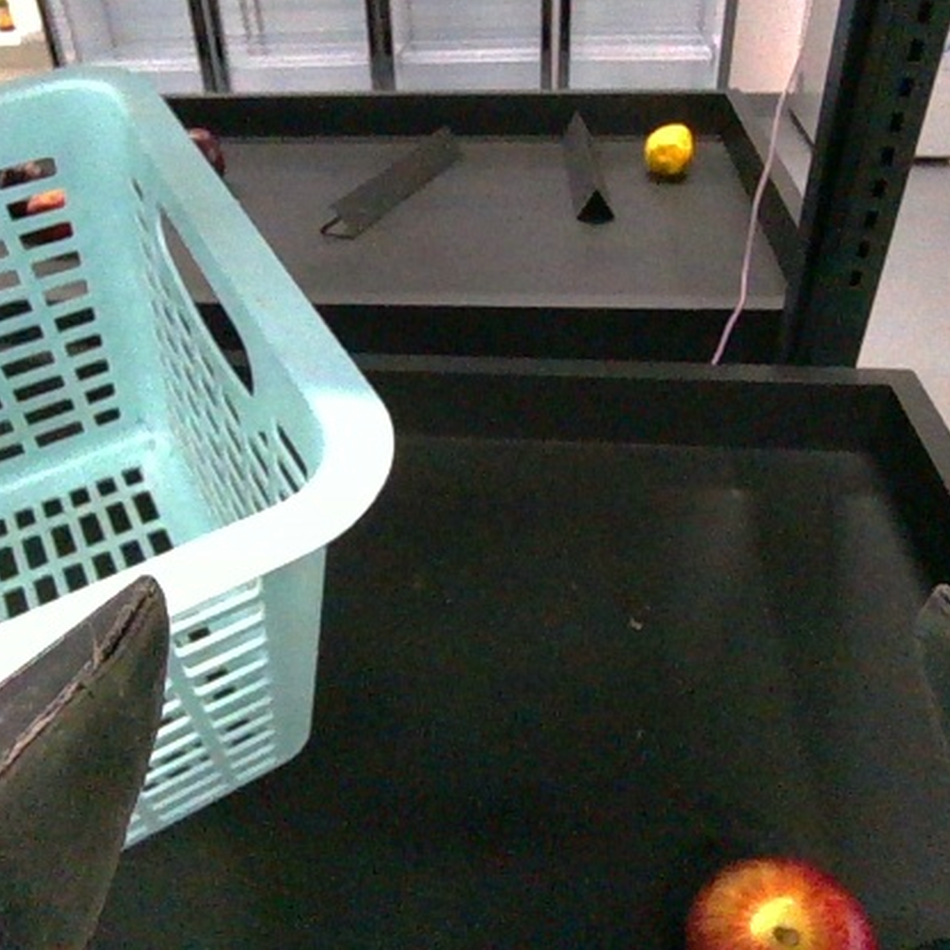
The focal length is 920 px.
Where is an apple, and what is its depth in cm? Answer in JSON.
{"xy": [765, 903], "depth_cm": 40.4}
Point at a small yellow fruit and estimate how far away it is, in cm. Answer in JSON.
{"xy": [667, 147], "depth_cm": 131.5}
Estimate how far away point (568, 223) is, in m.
1.204
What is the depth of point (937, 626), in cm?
9.7
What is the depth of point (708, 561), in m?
0.686
